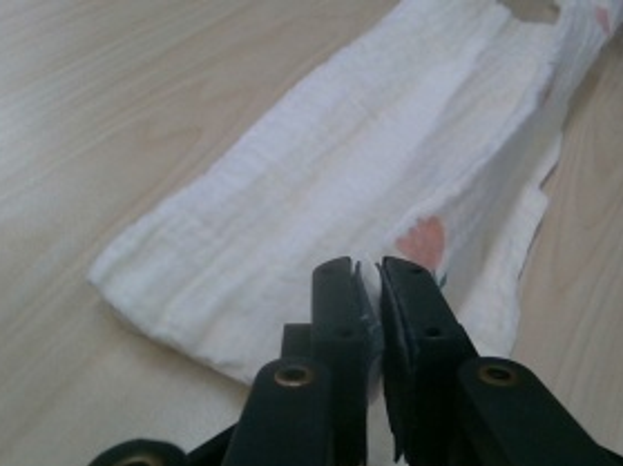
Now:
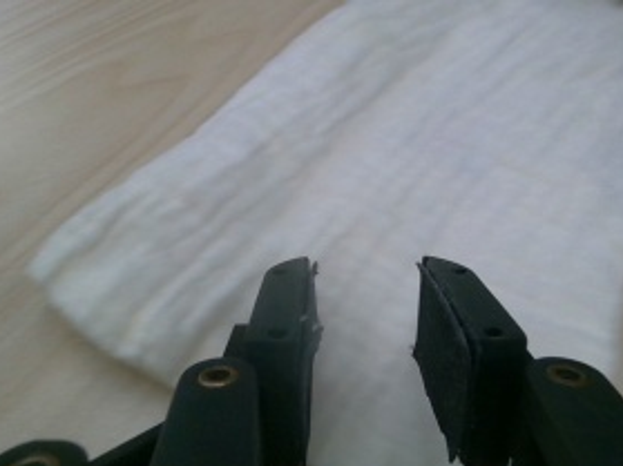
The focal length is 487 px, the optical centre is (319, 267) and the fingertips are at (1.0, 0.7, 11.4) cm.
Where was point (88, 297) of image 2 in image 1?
[131, 293]
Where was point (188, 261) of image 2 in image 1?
[205, 265]
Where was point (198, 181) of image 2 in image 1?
[211, 205]
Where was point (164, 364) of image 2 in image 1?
[187, 340]
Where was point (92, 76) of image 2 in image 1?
[127, 133]
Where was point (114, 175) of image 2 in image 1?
[147, 204]
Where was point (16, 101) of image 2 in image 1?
[70, 156]
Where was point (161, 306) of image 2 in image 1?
[185, 298]
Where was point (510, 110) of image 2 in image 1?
[470, 133]
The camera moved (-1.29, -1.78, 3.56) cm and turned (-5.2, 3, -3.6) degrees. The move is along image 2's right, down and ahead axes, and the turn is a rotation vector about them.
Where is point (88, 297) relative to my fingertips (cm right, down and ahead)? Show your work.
In image 1: (131, 293)
Lens distortion: small
Without the rotation = (131, 293) rotated by (5.2, -3, 3.6) degrees = (101, 236)
Parallax in y = 236 - 297 = -61 px
Pixels from centre = 236 - 267 = -31 px
Depth = (focal length * move down - pixels from centre * move ahead) / parallax = (487 * (-1.78) - (-31) * 3.56) / (-61) = (-866.86 - (-110.36)) / (-61) = -756.5 / (-61) = 12.4 cm
Right of the camera = (x - centre x) * depth / focal length = (88 - 319) * 12.4 / 487 = -5.9 cm
Down from the camera = (y - centre y) * depth / focal length = (297 - 267) * 12.4 / 487 = 0.8 cm
From the fingertips = (right, down, depth) - fingertips = (-5.9, 0.8, 12.4) - (1.0, 0.7, 11.4) = (-6.9, 0.1, 1.0) cm
Between the fingers? no
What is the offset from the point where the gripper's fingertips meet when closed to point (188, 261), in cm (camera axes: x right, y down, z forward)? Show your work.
In image 1: (205, 265)
Lens distortion: small
Without the rotation = (205, 265) rotated by (5.2, -3, 3.6) degrees = (179, 212)
Parallax in y = 212 - 261 = -49 px
Pixels from centre = 212 - 267 = -55 px
Depth = (focal length * move down - pixels from centre * move ahead) / parallax = (487 * (-1.78) - (-55) * 3.56) / (-49) = (-866.86 - (-195.8)) / (-49) = -671.06 / (-49) = 13.7 cm
Right of the camera = (x - centre x) * depth / focal length = (188 - 319) * 13.7 / 487 = -3.7 cm
Down from the camera = (y - centre y) * depth / focal length = (261 - 267) * 13.7 / 487 = -0.2 cm
From the fingertips = (right, down, depth) - fingertips = (-3.7, -0.2, 13.7) - (1.0, 0.7, 11.4) = (-4.7, -0.9, 2.3) cm
Between the fingers? no
